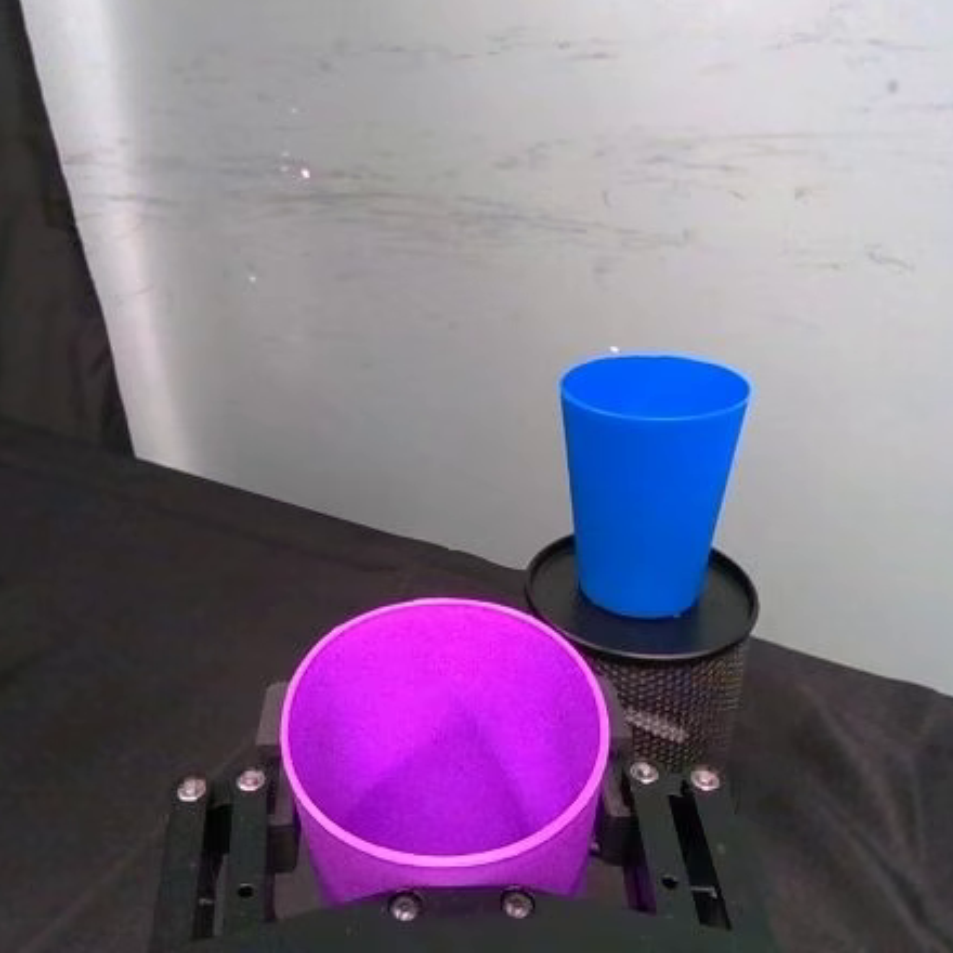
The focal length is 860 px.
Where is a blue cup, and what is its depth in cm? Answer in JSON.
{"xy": [650, 423], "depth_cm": 26.6}
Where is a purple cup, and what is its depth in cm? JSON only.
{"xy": [445, 720], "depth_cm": 16.6}
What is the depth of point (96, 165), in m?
0.98
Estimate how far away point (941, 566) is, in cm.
65.1
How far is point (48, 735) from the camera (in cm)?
39.9
